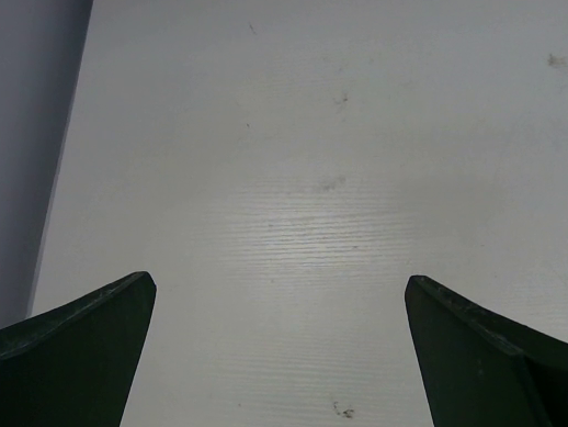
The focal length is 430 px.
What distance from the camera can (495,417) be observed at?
8.3 cm

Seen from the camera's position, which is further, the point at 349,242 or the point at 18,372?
the point at 349,242

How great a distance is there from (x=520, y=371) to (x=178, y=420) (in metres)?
0.318

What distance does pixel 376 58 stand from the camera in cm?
41.4

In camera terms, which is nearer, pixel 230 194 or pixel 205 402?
pixel 205 402

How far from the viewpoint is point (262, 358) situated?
13.26 inches

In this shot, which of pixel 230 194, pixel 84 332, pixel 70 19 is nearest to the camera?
pixel 84 332

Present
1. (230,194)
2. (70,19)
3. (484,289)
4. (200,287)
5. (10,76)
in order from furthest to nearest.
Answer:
(70,19)
(10,76)
(230,194)
(200,287)
(484,289)

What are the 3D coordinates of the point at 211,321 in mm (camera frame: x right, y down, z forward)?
(-60, 90, 354)

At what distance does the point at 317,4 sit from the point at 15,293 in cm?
41.7

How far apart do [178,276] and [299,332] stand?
11.7 cm

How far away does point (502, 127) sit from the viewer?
0.367 meters

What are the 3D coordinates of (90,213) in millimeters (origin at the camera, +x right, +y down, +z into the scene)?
(-184, 0, 412)

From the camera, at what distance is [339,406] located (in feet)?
1.031

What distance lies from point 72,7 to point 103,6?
4.7 cm

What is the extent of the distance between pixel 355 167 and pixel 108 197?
0.236 m

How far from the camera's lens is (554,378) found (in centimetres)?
6.4

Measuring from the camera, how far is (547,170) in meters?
0.347

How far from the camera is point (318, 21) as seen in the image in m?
0.442

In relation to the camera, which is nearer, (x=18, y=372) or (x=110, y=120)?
(x=18, y=372)

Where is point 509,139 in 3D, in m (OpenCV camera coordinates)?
(0.192, -0.063, 0.362)

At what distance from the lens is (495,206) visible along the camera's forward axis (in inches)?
13.57

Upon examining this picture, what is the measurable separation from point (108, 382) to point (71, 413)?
0.71 inches
